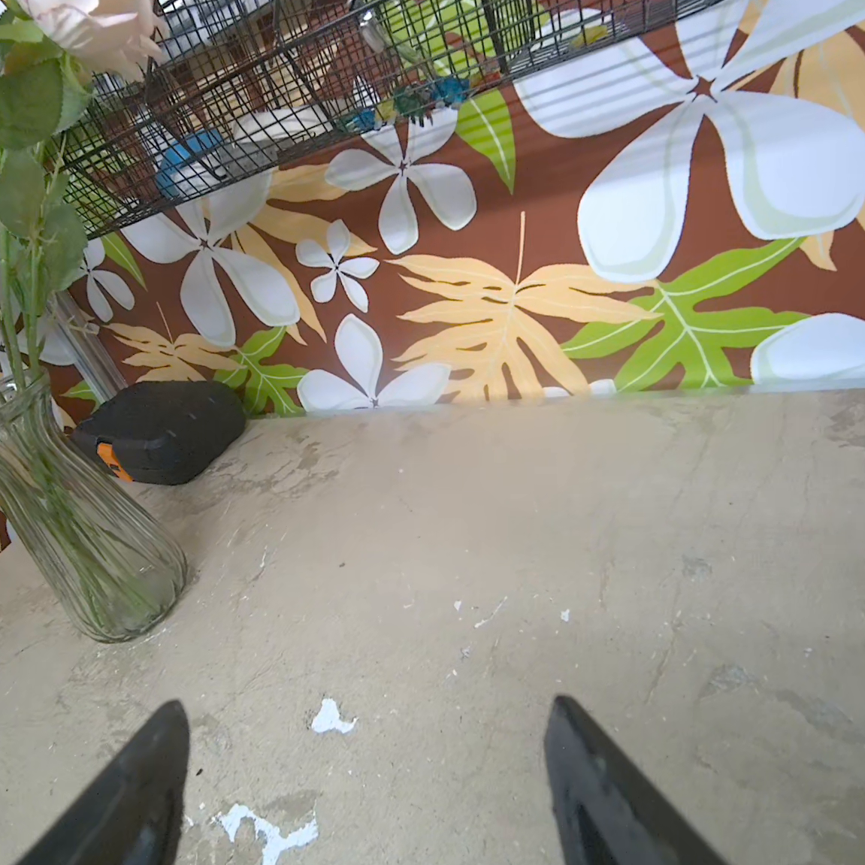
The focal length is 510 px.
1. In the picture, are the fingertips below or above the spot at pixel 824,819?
above
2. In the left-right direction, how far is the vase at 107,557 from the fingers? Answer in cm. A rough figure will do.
21 cm to the left
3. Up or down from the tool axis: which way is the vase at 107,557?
down
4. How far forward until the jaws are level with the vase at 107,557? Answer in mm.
261 mm
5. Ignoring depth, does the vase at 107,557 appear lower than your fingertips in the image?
no
